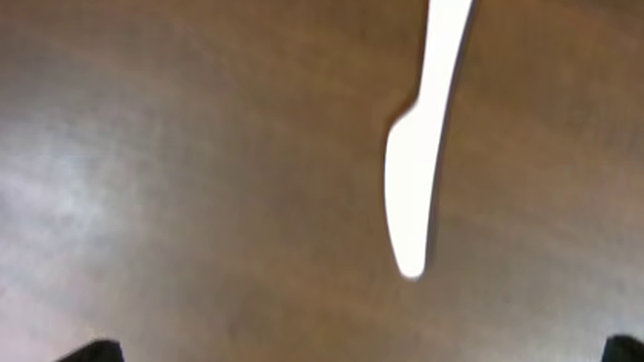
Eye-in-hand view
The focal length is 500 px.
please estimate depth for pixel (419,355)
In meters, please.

0.248m

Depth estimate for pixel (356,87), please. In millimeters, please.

212mm

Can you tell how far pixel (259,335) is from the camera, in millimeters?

263mm

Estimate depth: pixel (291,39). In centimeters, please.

21.2cm

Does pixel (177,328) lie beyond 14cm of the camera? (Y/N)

Y

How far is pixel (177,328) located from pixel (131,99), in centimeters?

12.2cm

